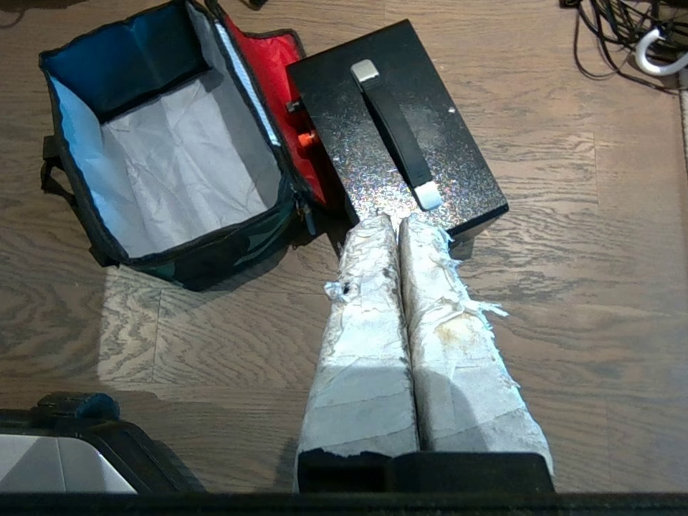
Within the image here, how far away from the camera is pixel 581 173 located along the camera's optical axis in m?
0.68

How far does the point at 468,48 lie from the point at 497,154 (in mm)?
178

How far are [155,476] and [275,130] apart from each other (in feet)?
1.22

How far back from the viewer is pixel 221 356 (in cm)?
63.7

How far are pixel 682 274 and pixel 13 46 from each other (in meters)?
1.06

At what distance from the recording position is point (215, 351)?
638mm

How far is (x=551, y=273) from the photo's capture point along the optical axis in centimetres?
65.0

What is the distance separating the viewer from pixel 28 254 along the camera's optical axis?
666 mm

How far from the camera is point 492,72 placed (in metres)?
0.71

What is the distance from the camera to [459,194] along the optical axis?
20.61 inches

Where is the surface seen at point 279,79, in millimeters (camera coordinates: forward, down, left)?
(667, -255, 93)

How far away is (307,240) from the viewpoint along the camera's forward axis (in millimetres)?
665

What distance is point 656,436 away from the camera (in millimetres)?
616

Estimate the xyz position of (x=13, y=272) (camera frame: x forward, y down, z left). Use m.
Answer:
(0.662, 0.021, 0.468)

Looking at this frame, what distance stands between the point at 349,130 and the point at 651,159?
0.47m

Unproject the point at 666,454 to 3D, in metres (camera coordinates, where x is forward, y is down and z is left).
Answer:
(0.612, 0.266, -0.435)

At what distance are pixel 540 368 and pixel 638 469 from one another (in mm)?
184

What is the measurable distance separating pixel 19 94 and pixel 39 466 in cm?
58.4
